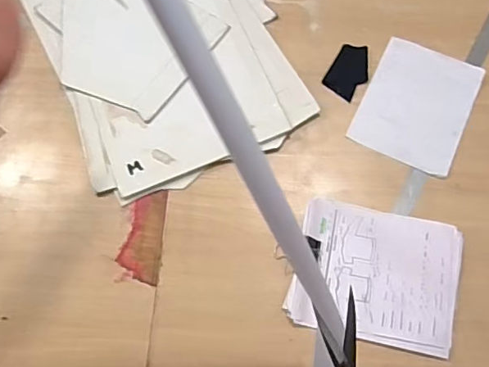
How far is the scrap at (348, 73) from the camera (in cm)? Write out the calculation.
Edge pixels: (365, 46), (336, 94)
Actual size ≈ 9.3 cm
Apparent size = √((365 - 336)² + (94 - 46)²) = 56 px
Focal length ≈ 510 px
Distance from the camera = focal length · actual size / apparent size = 510 · 9.3 / 56 = 84.7 cm
